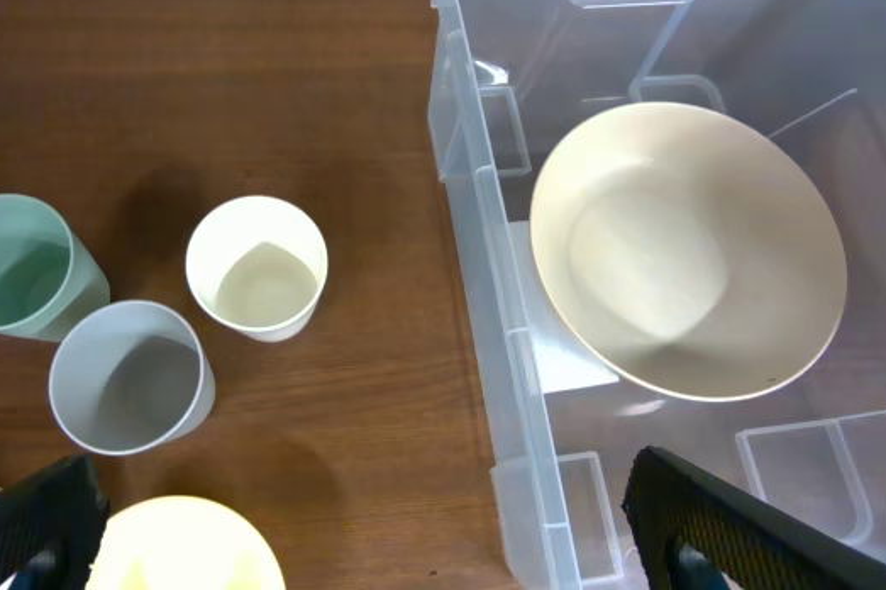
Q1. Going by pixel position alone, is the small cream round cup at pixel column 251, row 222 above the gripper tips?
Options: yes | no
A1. yes

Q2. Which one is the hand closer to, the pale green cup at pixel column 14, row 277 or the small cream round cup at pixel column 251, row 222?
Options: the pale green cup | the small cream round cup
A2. the small cream round cup

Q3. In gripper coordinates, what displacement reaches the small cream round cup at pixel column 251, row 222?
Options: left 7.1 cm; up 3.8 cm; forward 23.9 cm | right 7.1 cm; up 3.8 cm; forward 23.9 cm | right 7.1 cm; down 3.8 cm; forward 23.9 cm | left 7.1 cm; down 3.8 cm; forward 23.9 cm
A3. left 7.1 cm; down 3.8 cm; forward 23.9 cm

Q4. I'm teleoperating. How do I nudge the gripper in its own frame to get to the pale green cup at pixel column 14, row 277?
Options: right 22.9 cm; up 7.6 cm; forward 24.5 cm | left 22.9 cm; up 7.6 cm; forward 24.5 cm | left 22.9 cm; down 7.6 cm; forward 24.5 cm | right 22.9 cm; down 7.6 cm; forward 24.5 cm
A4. left 22.9 cm; down 7.6 cm; forward 24.5 cm

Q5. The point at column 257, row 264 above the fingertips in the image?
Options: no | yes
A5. yes

